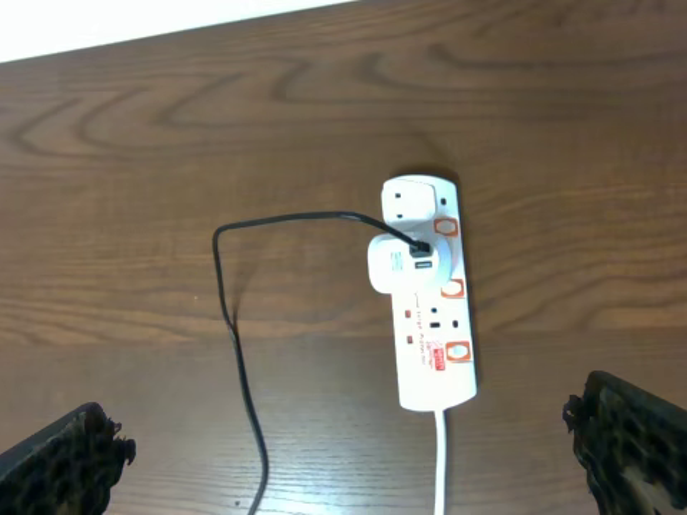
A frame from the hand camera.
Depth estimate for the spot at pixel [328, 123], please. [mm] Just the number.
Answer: 477
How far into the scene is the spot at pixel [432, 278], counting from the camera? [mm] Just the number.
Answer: 380
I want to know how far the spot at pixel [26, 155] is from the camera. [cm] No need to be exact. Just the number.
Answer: 53
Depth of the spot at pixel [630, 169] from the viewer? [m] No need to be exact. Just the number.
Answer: 0.42
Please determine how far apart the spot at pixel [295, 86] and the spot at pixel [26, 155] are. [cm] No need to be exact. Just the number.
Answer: 33
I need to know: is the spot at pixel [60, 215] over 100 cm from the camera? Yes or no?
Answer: no
